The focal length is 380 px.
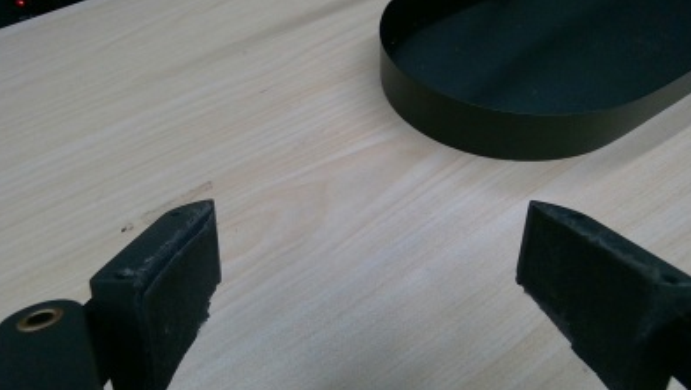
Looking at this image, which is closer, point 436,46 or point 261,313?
point 261,313

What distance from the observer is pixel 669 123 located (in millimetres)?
206

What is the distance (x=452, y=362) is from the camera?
0.146m

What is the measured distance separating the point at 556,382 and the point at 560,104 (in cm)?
14.9

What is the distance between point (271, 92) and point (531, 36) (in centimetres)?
17.8

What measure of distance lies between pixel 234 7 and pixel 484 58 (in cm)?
21.4

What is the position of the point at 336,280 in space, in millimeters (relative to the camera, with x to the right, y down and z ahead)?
(-4, 38, 169)

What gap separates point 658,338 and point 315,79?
0.226 m

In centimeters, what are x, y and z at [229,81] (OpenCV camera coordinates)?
(-8.1, -7.9, 26.3)

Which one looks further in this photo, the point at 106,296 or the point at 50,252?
the point at 50,252

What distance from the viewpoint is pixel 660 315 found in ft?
0.215

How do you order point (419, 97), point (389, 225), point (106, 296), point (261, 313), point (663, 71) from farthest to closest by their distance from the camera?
1. point (663, 71)
2. point (419, 97)
3. point (389, 225)
4. point (261, 313)
5. point (106, 296)

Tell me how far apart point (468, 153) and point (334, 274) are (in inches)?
3.86

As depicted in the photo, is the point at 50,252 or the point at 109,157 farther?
the point at 109,157

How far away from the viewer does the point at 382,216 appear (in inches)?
7.37

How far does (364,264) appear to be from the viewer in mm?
173

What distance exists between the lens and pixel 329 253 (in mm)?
177

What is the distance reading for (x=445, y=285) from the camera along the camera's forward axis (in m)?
0.164

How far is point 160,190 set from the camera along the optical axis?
0.687 feet

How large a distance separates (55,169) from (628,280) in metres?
0.279

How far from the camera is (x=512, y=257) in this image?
0.169 m

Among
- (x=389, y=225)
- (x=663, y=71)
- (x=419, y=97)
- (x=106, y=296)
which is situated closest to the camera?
(x=106, y=296)

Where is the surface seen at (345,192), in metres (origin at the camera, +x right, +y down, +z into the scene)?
(0.000, -0.001, 0.198)
